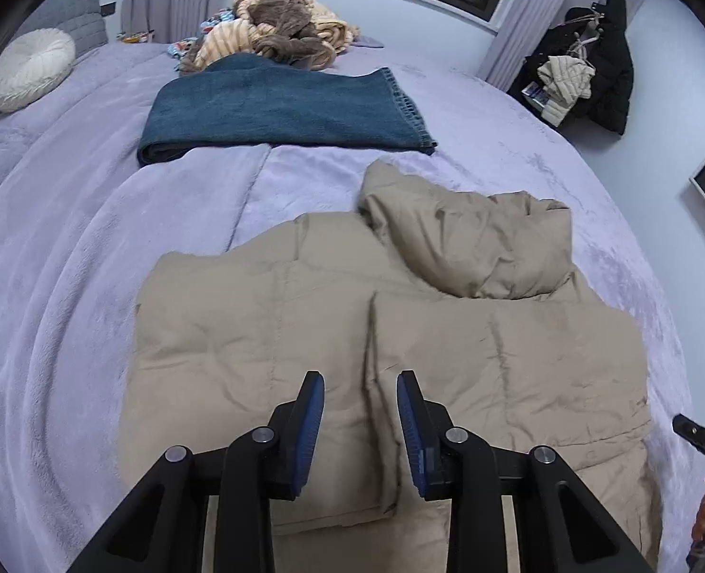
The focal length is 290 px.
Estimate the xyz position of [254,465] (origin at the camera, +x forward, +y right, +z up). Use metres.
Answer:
(0.062, -0.025, -0.045)

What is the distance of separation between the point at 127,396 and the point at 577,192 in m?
0.87

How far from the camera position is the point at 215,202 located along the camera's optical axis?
0.846ft

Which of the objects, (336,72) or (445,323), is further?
(336,72)

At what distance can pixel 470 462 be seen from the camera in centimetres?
6.2

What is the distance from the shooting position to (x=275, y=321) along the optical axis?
0.17m

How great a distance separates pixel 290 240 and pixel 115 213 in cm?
18.9

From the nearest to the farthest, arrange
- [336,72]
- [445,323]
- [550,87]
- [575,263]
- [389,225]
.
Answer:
[445,323], [389,225], [575,263], [336,72], [550,87]

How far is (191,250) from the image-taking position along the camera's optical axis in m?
0.23

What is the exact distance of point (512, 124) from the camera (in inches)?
26.99

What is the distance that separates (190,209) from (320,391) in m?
0.23

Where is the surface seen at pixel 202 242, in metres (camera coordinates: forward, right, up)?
(0.233, -0.131, 0.040)

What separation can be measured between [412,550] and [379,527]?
0.091 ft

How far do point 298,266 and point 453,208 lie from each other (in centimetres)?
14.5

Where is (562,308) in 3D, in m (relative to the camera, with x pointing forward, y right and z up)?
(0.222, 0.194, -0.017)

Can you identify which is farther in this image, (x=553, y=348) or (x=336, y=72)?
(x=336, y=72)

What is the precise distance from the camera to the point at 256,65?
372 mm

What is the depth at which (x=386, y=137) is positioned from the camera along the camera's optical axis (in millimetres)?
379

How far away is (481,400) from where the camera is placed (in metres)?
0.17

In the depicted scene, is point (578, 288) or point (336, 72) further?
point (336, 72)

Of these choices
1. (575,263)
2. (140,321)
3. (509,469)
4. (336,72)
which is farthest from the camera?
(336,72)

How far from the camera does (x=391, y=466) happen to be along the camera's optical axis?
0.449ft

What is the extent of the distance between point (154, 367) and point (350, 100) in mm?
447
